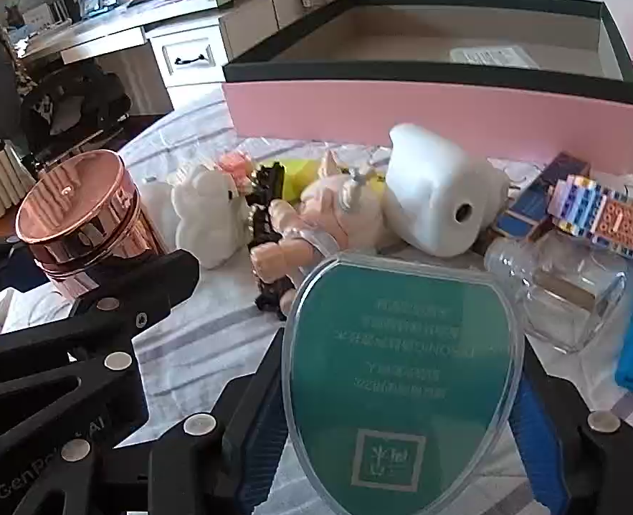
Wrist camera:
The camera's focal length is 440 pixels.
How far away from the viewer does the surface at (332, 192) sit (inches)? 7.5 inches
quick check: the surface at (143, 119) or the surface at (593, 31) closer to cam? the surface at (593, 31)
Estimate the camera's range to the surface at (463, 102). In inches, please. 9.2 inches
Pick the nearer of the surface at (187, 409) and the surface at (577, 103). the surface at (187, 409)
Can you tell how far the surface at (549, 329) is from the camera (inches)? 5.9 inches
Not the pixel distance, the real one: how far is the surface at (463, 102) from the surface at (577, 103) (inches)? 2.6 inches
